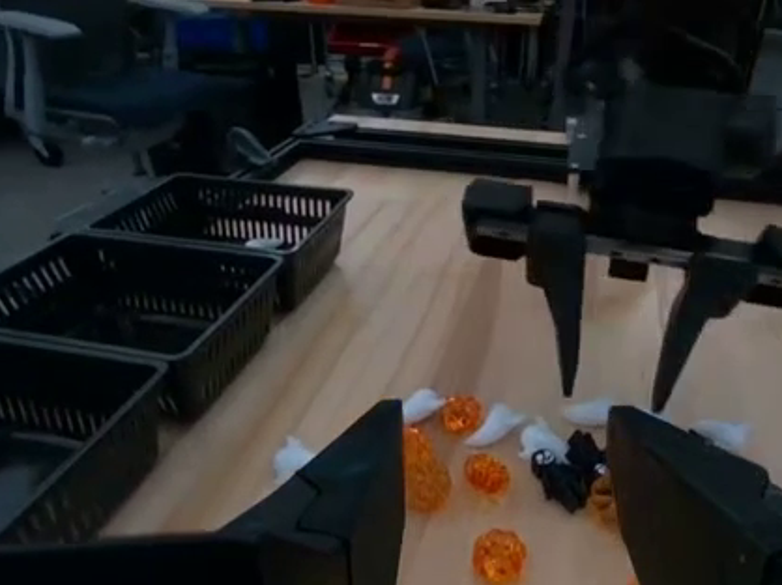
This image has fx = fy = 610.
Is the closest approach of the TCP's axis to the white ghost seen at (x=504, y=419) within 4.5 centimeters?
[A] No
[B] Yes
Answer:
[A] No
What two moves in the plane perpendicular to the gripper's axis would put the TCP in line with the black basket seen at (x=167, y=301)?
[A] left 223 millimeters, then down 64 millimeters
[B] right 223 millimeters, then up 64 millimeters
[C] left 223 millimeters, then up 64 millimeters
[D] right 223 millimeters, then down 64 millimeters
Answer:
[A] left 223 millimeters, then down 64 millimeters
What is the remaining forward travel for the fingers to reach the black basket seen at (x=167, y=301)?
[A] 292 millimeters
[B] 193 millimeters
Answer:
[A] 292 millimeters
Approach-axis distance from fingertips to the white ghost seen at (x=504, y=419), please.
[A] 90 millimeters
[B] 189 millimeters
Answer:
[B] 189 millimeters
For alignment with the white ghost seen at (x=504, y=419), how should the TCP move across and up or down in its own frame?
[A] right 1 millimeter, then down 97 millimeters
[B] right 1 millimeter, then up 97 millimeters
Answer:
[A] right 1 millimeter, then down 97 millimeters
